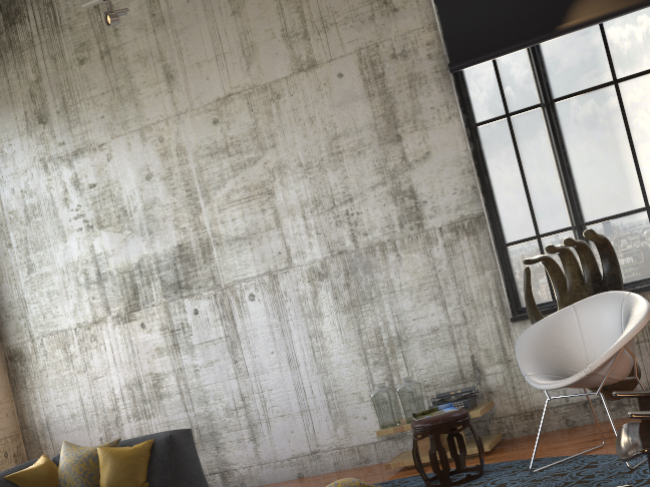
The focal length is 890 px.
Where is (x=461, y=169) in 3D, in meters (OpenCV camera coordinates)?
(1.14, -0.61, 7.38)

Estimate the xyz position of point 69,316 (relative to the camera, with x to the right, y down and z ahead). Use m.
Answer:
(-2.51, 0.72, 8.93)

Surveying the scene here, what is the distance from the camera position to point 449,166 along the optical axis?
742 cm

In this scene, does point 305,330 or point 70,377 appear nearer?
point 305,330

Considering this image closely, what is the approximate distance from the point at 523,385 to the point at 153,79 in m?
4.41

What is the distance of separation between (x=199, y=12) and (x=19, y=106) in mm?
2183

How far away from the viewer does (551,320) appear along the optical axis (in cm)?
599

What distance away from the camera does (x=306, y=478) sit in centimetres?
784

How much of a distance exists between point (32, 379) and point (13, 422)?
483mm

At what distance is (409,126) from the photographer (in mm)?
7558

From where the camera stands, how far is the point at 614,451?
224 inches

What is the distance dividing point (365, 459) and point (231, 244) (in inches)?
90.6

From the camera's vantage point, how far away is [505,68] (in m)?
7.35

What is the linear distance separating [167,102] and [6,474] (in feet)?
13.1

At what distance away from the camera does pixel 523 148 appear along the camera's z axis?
7.29 metres

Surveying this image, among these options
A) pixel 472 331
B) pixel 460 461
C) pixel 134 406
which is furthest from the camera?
pixel 134 406

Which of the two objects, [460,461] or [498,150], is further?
[498,150]

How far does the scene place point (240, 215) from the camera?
26.9 feet

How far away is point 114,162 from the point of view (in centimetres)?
872

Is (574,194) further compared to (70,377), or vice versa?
(70,377)

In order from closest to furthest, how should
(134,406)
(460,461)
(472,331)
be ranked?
(460,461) → (472,331) → (134,406)

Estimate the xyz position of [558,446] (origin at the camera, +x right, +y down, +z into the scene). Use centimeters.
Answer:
(171, 149, 635)

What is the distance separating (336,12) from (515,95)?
1.73 m
